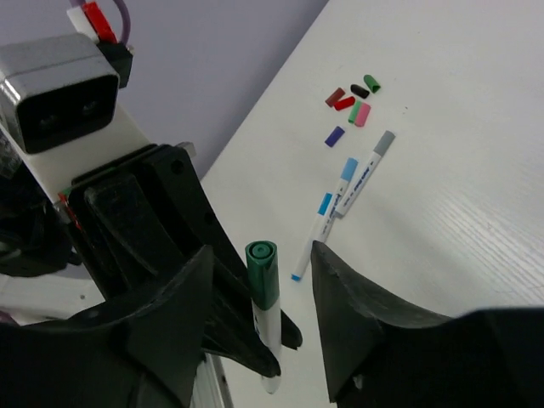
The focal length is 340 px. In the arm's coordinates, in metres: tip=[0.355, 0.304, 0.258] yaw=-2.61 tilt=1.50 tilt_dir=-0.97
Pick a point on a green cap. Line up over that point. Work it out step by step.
Green cap: at (263, 276)
Where the gripper would land: (454, 333)
Error right in the image ≈ 0.000 m
Error up in the image ≈ -0.013 m (measured parallel to the ground, though from here the point appears above the landing spot)
Image right, in the arm's axes = (cos(yaw), sin(yaw)) = (cos(-2.61), sin(-2.61)) = (-0.862, -0.507)
Image up, in the arm's axes = (-sin(yaw), cos(yaw)) = (0.507, -0.862)
Move = error right · image right + error up · image up = 0.000 · (-0.862, -0.507) + (-0.013) · (0.507, -0.862) = (-0.007, 0.011) m
Goal = tip + move = (0.355, 0.304) + (-0.007, 0.011) = (0.348, 0.315) m
Length of the move = √((-0.007)² + 0.011²) = 0.013 m
Lined up before moving (within 0.02 m)? 0.013 < 0.02, so yes
